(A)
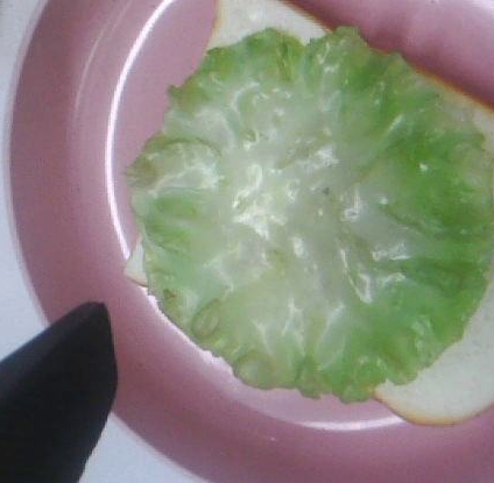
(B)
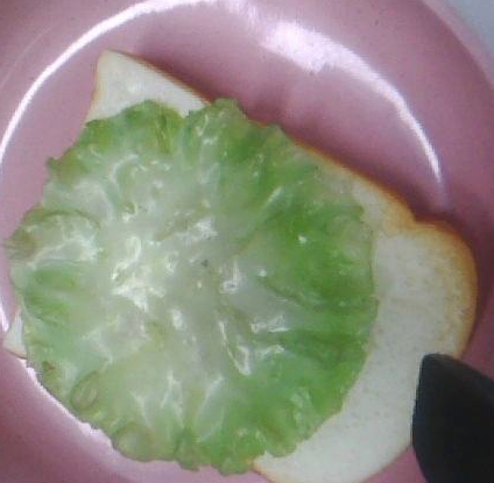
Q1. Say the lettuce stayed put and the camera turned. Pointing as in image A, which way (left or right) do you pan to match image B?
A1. right

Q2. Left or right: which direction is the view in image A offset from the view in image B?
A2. left

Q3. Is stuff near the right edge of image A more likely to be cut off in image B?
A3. no

